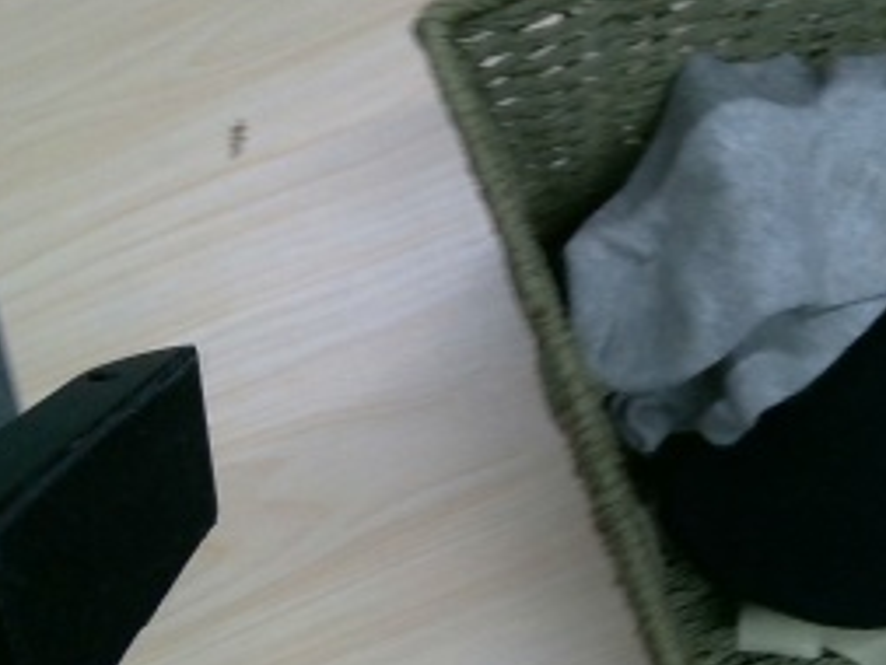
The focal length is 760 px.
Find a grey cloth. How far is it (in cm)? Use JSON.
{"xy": [782, 239], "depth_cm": 17.7}
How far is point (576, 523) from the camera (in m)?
0.256
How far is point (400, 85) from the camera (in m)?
0.287
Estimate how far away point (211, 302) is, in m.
0.282
